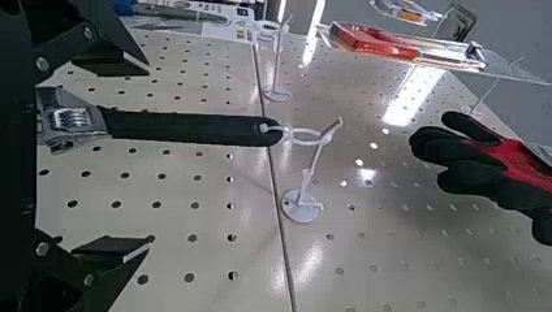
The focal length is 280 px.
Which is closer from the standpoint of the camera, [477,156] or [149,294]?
[149,294]

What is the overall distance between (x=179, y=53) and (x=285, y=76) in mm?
150

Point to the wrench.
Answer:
[169,128]

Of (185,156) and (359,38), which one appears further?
(359,38)

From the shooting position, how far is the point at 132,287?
0.176 meters

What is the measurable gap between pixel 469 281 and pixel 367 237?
9.0 cm

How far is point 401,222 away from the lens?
0.853 ft

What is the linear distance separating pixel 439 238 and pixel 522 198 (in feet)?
0.273

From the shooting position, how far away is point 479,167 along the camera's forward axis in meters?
0.197

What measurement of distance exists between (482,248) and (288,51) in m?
0.372

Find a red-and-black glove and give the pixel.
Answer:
(495, 163)

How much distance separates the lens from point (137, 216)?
20.9cm

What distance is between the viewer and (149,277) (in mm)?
182

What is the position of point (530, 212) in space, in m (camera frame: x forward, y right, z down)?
(0.207, 0.187, 0.041)

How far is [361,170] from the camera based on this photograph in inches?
11.73

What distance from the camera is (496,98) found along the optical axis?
140.0cm

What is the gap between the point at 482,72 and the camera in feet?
1.065

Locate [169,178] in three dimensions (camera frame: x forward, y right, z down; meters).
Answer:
(0.239, -0.091, 0.018)

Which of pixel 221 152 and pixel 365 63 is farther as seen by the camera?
pixel 365 63
